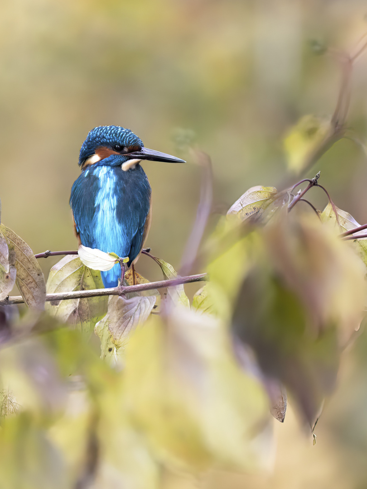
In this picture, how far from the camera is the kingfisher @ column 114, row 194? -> 546 mm
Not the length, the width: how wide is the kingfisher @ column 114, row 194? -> 60 mm
